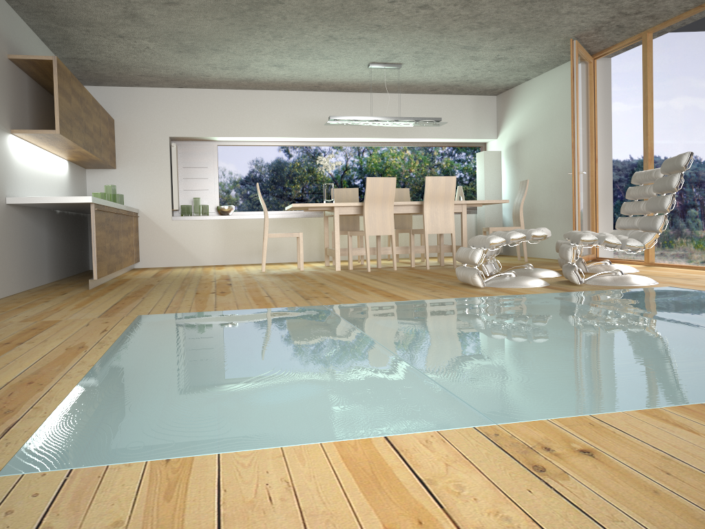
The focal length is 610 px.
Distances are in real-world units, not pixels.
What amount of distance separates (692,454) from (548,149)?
23.6 feet

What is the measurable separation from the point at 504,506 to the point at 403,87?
8082 mm

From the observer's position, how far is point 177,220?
8411 millimetres

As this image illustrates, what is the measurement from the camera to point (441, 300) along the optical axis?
12.9 ft

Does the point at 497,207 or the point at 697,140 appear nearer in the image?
the point at 697,140

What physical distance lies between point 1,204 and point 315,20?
318 cm

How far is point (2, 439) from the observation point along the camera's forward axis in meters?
1.47

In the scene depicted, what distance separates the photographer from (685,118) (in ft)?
19.3

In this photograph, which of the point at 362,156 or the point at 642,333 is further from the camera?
the point at 362,156

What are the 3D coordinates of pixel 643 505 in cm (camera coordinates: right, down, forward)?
(50, 44, 105)

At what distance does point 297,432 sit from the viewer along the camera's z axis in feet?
4.79

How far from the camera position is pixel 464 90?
29.5 feet

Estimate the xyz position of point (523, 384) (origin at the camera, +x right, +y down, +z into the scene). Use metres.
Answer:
(0.52, 0.42, 1.84)

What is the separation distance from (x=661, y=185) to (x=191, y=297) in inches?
143

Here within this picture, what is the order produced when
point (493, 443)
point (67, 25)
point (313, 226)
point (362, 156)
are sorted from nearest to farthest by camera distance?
point (493, 443) → point (67, 25) → point (313, 226) → point (362, 156)

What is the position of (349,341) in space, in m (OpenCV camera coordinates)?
(-0.01, 0.41, 2.61)

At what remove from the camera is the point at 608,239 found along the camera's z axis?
4.52 m

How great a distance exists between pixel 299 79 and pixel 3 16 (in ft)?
12.2

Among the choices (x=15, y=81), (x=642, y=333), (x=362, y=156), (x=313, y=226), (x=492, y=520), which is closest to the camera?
(x=492, y=520)

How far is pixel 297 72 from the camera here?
25.3 feet

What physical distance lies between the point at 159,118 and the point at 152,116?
0.31ft

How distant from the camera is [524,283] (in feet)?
15.1

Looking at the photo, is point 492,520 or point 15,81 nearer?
point 492,520
